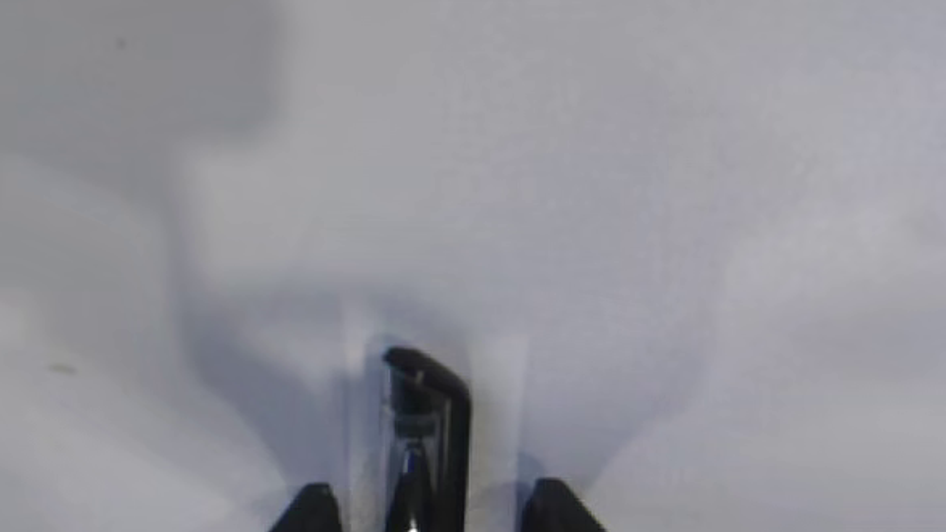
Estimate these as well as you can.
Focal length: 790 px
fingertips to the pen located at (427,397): 0.019 metres
